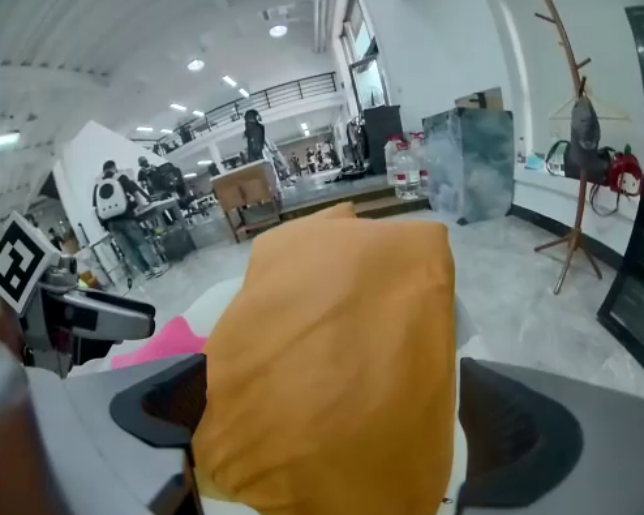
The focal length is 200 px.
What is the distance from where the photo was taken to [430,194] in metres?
1.616

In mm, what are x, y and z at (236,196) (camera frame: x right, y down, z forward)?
(-908, -652, 1961)

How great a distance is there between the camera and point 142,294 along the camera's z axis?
1.692 m

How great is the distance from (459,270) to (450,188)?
78.3cm

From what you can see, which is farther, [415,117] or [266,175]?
[415,117]

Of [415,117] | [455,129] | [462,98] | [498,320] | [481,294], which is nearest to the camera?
[498,320]

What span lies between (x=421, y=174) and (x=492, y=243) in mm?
1026

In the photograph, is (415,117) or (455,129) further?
(415,117)

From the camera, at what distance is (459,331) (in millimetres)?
310

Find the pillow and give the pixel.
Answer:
(339, 356)

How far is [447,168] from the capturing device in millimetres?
1247

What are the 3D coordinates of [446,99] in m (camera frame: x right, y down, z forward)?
(1.311, -1.684, 1.549)

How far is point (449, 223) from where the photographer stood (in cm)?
131.9

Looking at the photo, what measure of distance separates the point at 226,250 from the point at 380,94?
452.3 cm

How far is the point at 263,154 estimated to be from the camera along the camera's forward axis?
2.365 meters

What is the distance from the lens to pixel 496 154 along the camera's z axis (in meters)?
1.012

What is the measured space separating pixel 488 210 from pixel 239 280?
1678 millimetres

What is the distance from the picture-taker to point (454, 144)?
1.084 m
